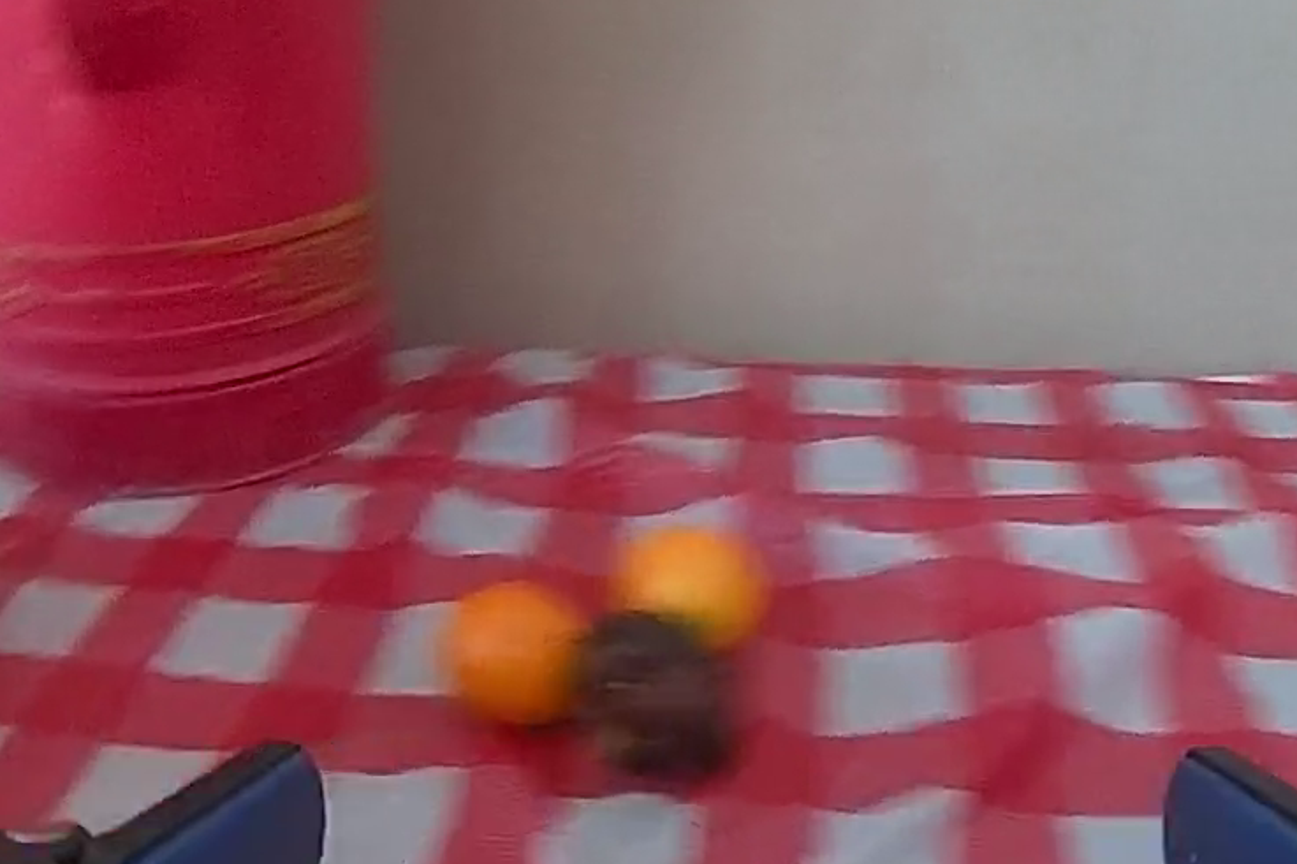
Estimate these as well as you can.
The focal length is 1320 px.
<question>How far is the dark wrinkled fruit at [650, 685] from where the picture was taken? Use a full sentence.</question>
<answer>In camera coordinates, the dark wrinkled fruit at [650, 685] has a depth of 26 cm.</answer>
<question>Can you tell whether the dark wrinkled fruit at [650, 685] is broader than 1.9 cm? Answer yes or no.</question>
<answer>Yes</answer>
